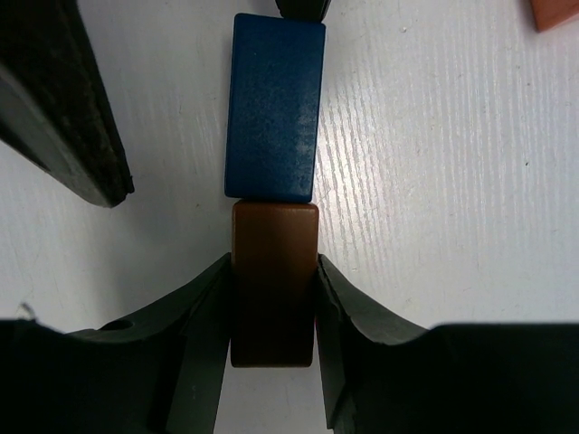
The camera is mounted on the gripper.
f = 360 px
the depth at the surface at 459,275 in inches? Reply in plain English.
Somewhere near 6.2 inches.
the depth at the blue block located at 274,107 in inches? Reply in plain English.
Somewhere near 4.5 inches.
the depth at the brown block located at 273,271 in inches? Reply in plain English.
Somewhere near 4.8 inches.
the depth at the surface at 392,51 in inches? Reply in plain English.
Somewhere near 5.7 inches.
